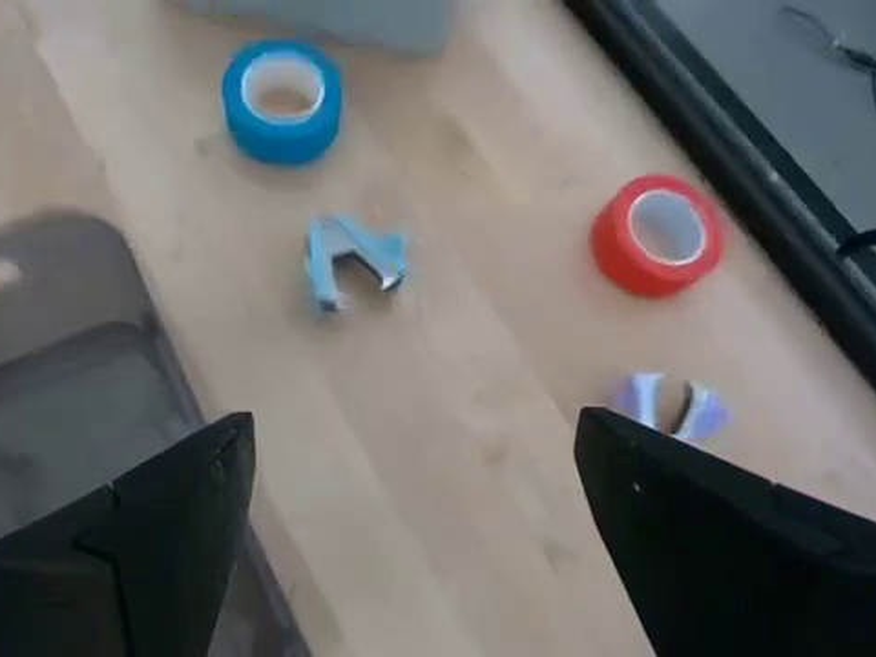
Prompt: Vertical offset of the blue tape roll @ (x=287, y=137) w.r.t. gripper axis, gripper frame. A rough figure will do. Don't use digits.
Response: up four centimetres

Prompt: What's the horizontal offset of the blue tape roll @ (x=287, y=137) from the tool tip in this view? A rough figure will do. Don't use digits.
Response: left five centimetres

Prompt: Is the blue tape roll @ (x=287, y=137) beyond where the jaws end up after a 12 centimetres advance along their pointing direction? True or false?
Response: true

